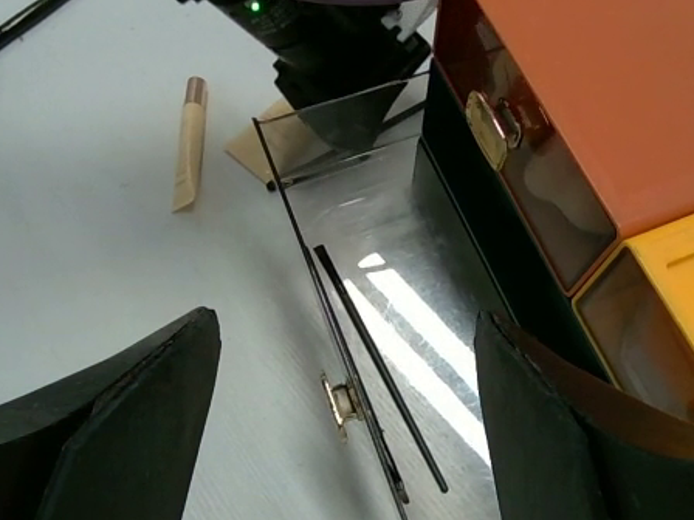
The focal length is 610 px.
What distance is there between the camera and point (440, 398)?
0.434 meters

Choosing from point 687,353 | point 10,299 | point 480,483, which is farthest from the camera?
point 10,299

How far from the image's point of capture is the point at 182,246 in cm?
48.6

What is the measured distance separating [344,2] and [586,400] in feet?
0.863

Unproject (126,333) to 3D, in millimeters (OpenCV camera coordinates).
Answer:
(-164, 55, 457)

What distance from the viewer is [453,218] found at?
1.384 feet

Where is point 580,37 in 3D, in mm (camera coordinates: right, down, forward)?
(105, -100, 267)

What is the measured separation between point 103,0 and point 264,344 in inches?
15.27

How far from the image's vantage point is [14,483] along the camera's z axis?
67mm

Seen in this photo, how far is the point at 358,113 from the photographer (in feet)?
1.440

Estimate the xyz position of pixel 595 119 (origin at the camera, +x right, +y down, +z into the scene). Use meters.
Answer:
(0.104, -0.059, 0.248)

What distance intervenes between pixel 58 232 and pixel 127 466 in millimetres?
445

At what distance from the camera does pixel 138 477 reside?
0.331 feet

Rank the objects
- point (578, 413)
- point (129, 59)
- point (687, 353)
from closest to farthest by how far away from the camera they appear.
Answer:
point (578, 413), point (687, 353), point (129, 59)

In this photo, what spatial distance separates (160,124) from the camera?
0.534m

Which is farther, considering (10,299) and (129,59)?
(129,59)

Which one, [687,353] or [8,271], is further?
[8,271]

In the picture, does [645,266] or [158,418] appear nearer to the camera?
[158,418]

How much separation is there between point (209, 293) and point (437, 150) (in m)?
0.203

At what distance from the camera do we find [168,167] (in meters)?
0.516

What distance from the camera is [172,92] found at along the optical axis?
548 millimetres

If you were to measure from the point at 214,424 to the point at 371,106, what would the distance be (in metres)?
0.252

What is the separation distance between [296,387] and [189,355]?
0.320 m
